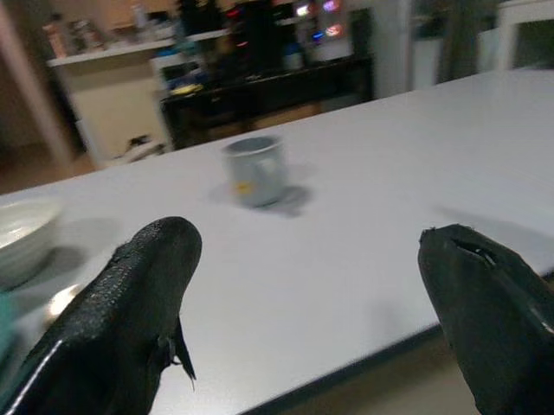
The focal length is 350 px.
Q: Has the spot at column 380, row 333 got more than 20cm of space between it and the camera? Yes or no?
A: Yes
